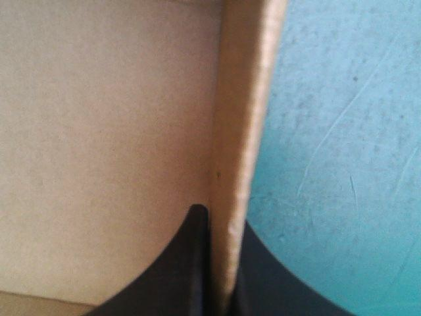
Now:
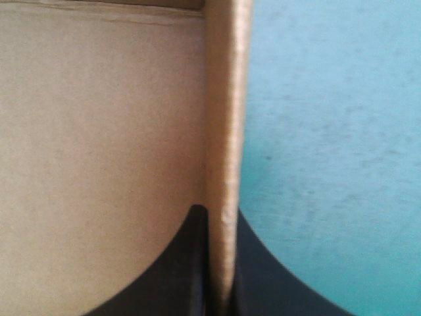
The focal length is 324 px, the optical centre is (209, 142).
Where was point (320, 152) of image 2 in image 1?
[413, 71]
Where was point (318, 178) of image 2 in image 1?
[409, 101]
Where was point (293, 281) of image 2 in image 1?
on the gripper
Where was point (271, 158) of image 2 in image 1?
[358, 78]
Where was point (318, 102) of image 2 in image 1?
[414, 14]
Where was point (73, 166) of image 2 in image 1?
[148, 87]
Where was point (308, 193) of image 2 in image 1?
[397, 117]
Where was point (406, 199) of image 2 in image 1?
out of view
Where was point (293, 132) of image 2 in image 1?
[385, 49]
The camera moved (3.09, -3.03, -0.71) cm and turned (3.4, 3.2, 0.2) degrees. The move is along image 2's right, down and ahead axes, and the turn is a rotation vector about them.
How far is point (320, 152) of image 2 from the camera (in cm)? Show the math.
Same point in image 1: (413, 71)
Lens distortion: small
Without the rotation = (413, 71) rotated by (-3.4, -3.2, -0.2) degrees = (386, 92)
Shift in x = 386 - 320 = 66 px
Pixels from centre = 386 - 209 = 177 px
Depth = (focal length * move right - pixels from centre * move ahead) / shift = (324 * 3.09 - 177 * (-0.71)) / 66 = (1001.16 - (-125.67)) / 66 = 1126.83 / 66 = 17.1 cm
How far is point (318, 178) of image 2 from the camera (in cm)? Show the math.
Same point in image 1: (409, 101)
Lens distortion: small
Without the rotation = (409, 101) rotated by (-3.4, -3.2, -0.2) degrees = (384, 121)
Shift in x = 384 - 318 = 66 px
Pixels from centre = 384 - 209 = 175 px
Depth = (focal length * move right - pixels from centre * move ahead) / shift = (324 * 3.09 - 175 * (-0.71)) / 66 = (1001.16 - (-124.25)) / 66 = 1125.41 / 66 = 17.1 cm
